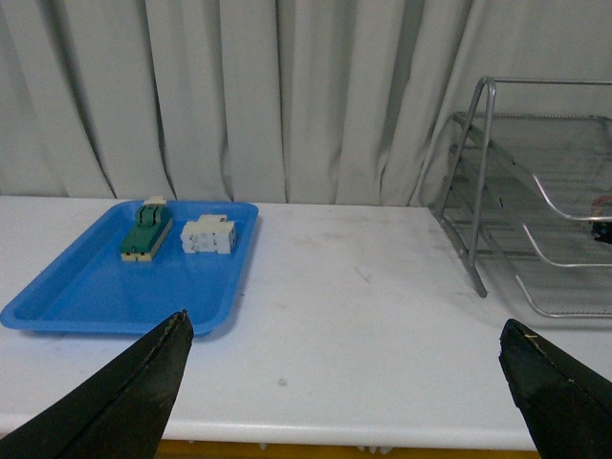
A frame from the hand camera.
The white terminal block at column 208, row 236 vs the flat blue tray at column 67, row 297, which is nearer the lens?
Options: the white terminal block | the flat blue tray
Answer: the flat blue tray
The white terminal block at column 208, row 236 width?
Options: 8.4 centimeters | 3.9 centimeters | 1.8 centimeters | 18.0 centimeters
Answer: 8.4 centimeters
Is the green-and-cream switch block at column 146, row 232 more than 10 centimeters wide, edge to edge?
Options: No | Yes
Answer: No
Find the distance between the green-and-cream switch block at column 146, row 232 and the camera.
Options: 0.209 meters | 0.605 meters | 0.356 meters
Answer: 0.605 meters
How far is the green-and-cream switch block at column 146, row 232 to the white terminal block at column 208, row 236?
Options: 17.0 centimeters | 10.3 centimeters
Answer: 10.3 centimeters
